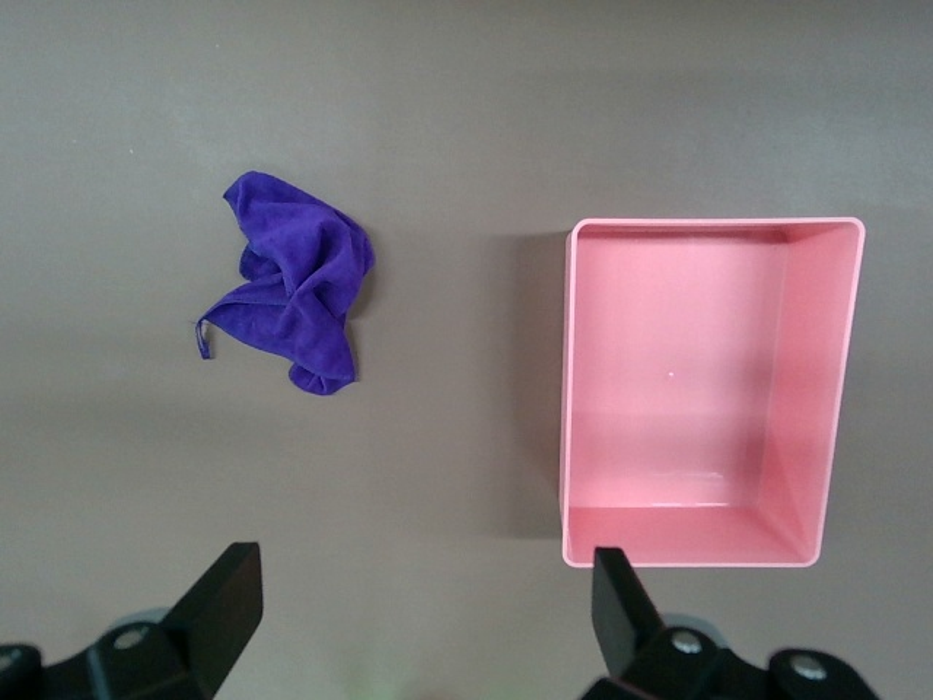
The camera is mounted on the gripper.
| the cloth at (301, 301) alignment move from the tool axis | 0.148 m to the left / 0.064 m up |
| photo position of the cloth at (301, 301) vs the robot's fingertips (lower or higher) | higher |
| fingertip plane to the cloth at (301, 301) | 0.389 m |
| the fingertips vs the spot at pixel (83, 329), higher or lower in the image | lower |
